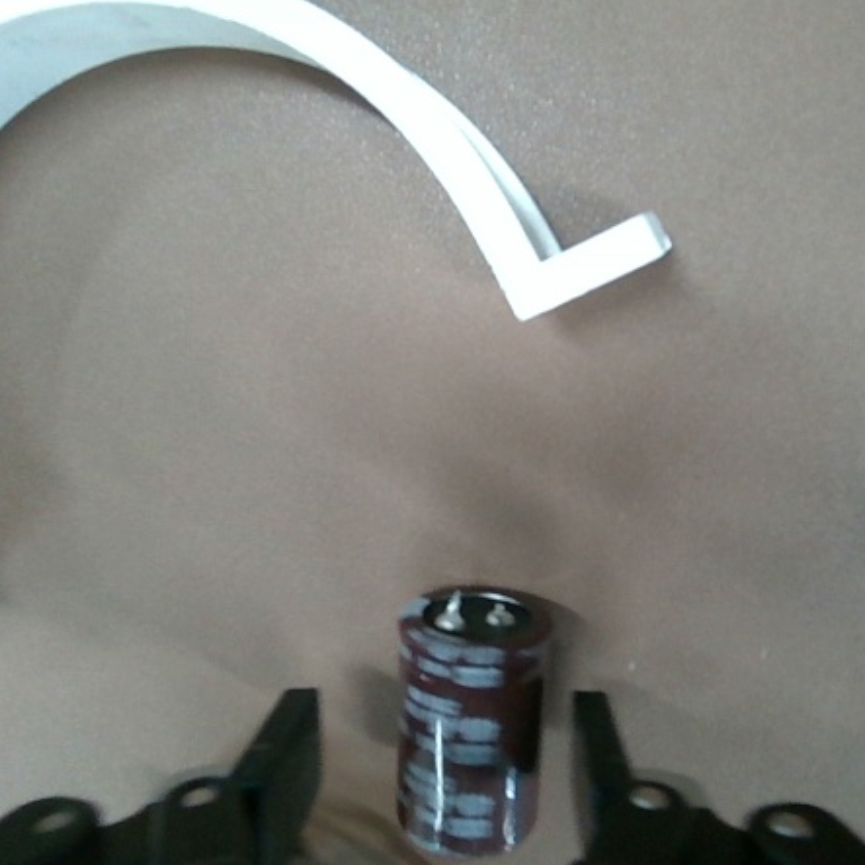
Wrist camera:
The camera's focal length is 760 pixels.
From the viewpoint of this photo, the curved white strip is 5.2 inches away.
From the viewpoint of this photo, the dark brown capacitor is 5.5 inches away.
The width across the dark brown capacitor works out to 1.1 inches.
The overall length of the dark brown capacitor works out to 2.1 inches.
